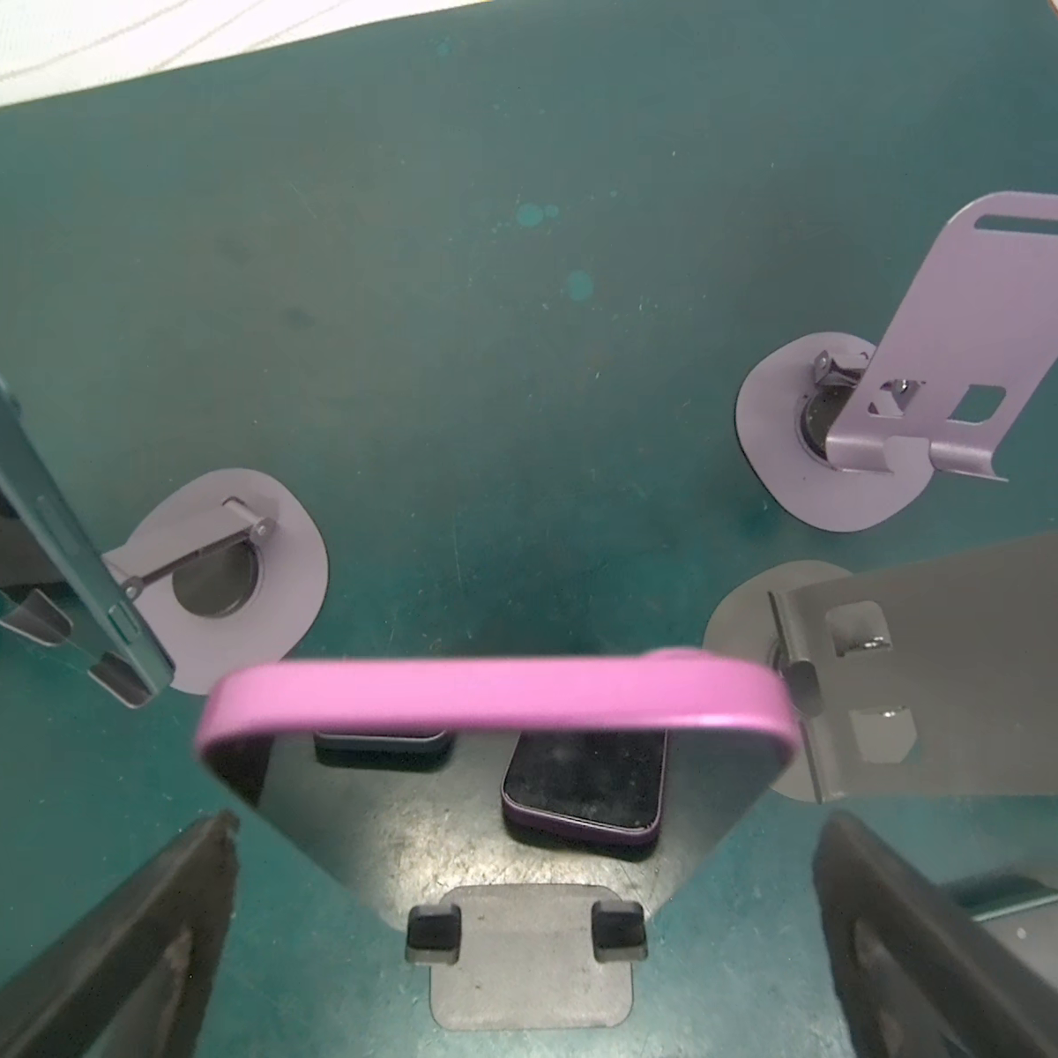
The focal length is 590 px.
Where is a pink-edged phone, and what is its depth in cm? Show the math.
Location: (498, 703)
Opposite edges: (202, 720), (791, 706)
Apparent size = sqrt((791 - 202)^2 + (720 - 706)^2) = 589 px
Real size: about 6.4 cm
Distance from the camera = focal length * real size / apparent size = 590 * 6.4 / 589 = 6.4 cm
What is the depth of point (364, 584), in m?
0.245
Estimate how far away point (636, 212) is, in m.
0.291
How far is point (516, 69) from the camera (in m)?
0.313
